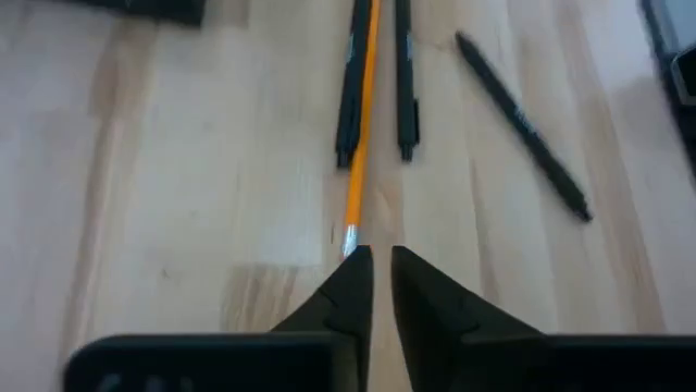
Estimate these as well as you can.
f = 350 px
[INFO] pixel (362, 34) z distance from camera: 21 centimeters.
[INFO] pixel (54, 260) camera range: 14 centimeters.
[INFO] farther item, pixel (460, 163) vs pixel (358, 206): Pixel (460, 163).
[INFO] dist pixel (362, 292) to pixel (399, 310): 2 centimeters.
[INFO] pixel (399, 310) depth estimate: 9 centimeters.
[INFO] distance pixel (54, 260) to pixel (460, 163): 20 centimeters.
